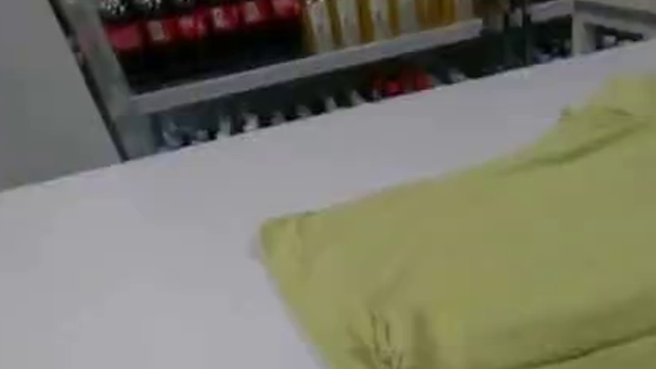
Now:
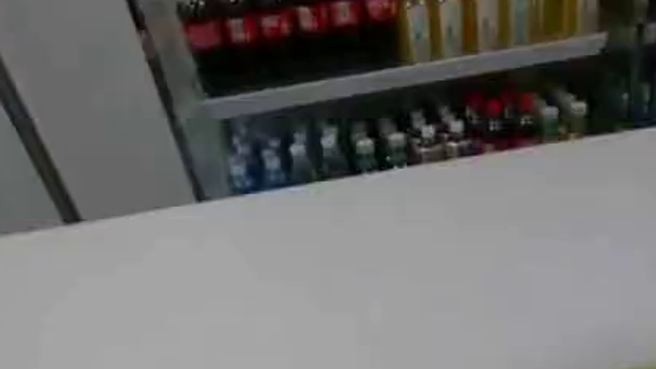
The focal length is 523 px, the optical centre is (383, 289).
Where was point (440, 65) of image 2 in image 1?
[343, 53]
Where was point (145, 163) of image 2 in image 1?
[78, 166]
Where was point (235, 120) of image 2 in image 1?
[164, 116]
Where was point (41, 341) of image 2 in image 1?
[34, 248]
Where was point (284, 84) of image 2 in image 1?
[205, 77]
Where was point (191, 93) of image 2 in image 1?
[119, 91]
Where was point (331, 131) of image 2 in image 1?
[253, 118]
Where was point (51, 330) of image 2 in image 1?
[39, 242]
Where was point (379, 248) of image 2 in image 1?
[278, 169]
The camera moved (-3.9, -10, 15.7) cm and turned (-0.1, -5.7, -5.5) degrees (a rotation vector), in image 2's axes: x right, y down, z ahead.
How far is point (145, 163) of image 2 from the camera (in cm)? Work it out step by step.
Match in image 1: (78, 166)
Lens distortion: small
Without the rotation = (78, 166) rotated by (0.1, 5.7, 5.5) degrees = (156, 146)
Disparity in y = 146 - 163 = -17 px
Pixels from centre = 146 - 289 = -143 px
Depth = (focal length · move down - pixels from centre · move ahead) / disparity = (523 · (-10) - (-143) · 15.7) / (-17) = (-5230 - (-2245.1)) / (-17) = -2984.9 / (-17) = 175.6 cm
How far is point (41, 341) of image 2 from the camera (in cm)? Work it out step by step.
Match in image 1: (34, 248)
Lens distortion: small
Without the rotation = (34, 248) rotated by (0.1, 5.7, 5.5) degrees = (110, 221)
Disparity in y = 221 - 341 = -120 px
Pixels from centre = 221 - 289 = -68 px
Depth = (focal length · move down - pixels from centre · move ahead) / disparity = (523 · (-10) - (-68) · 15.7) / (-120) = (-5230 - (-1067.6)) / (-120) = -4162.4 / (-120) = 34.7 cm
